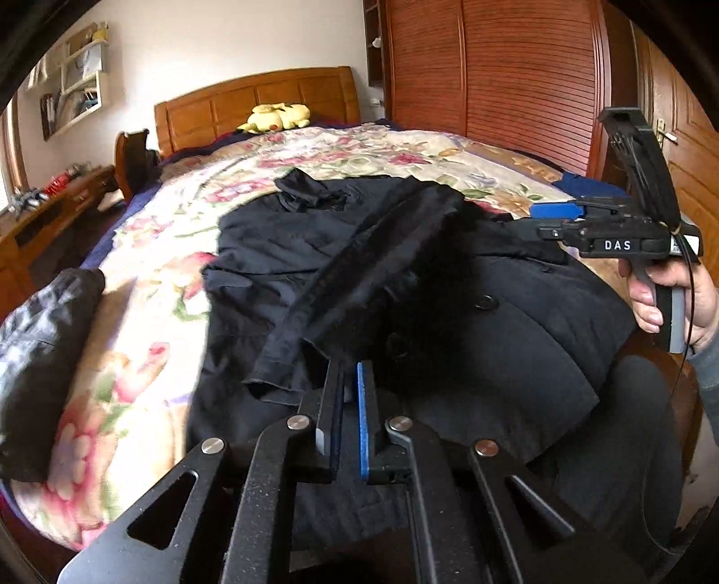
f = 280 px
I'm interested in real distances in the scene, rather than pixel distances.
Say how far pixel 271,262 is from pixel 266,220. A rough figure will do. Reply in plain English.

Approximately 12 centimetres.

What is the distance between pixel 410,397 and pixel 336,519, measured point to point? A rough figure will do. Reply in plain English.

roughly 9 centimetres

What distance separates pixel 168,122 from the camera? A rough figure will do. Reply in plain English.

Approximately 121 centimetres.

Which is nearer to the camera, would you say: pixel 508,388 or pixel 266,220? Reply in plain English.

Pixel 508,388 is nearer.

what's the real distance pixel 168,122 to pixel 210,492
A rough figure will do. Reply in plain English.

203 centimetres

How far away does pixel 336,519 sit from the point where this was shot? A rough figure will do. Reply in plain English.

Roughly 12 centimetres.

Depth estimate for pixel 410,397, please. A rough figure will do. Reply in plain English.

Somewhere near 17 centimetres.

